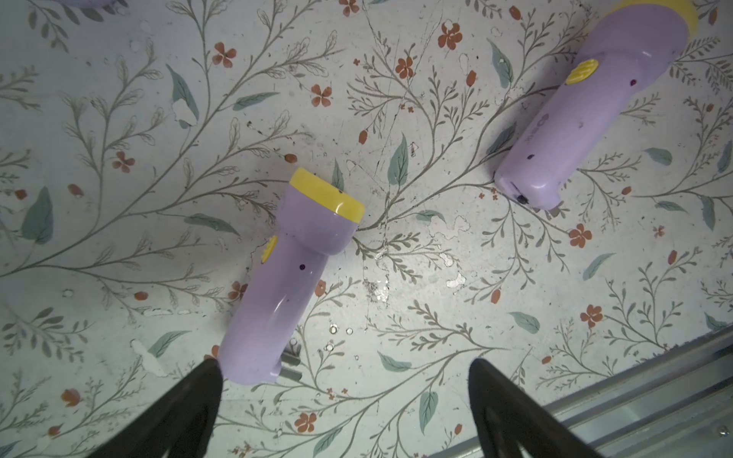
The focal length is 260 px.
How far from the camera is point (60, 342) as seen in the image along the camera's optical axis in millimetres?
168

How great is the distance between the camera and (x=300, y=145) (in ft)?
0.554

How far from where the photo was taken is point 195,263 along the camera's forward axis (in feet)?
0.559

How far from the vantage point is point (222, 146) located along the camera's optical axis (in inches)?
6.46

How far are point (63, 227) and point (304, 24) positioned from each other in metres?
0.192

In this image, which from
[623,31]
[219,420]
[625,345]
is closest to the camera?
[623,31]

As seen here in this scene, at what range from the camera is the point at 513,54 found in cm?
17.6

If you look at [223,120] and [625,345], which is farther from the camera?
[625,345]

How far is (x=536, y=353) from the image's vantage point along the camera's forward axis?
0.206 m

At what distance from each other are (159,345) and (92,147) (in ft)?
0.412

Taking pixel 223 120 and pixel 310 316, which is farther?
pixel 310 316

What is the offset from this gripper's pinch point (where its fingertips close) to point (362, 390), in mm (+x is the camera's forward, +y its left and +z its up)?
(99, -10, -66)

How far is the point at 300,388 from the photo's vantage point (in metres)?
0.189

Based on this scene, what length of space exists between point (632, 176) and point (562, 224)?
6.5cm

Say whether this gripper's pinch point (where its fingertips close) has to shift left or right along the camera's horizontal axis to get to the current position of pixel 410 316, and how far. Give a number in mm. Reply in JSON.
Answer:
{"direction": "right", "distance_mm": 45}

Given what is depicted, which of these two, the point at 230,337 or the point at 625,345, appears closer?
the point at 230,337

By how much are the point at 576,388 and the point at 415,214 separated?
200mm

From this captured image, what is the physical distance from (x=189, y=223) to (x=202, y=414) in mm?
118

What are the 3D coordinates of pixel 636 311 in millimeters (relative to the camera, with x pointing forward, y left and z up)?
(211, -237, -65)

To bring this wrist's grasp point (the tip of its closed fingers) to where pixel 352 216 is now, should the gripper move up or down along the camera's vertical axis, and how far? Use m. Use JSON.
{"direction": "up", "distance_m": 0.056}

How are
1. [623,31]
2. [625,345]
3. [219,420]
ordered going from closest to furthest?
1. [623,31]
2. [219,420]
3. [625,345]

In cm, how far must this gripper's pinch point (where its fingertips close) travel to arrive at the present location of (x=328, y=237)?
6.4

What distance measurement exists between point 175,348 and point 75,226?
0.096 m

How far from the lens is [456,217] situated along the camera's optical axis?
0.186m

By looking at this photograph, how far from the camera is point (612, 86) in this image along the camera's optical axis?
0.146 metres

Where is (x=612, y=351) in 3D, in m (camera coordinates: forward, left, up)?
(0.213, -0.219, -0.097)

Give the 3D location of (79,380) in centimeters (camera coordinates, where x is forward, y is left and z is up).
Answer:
(17.1, 18.0, -9.7)
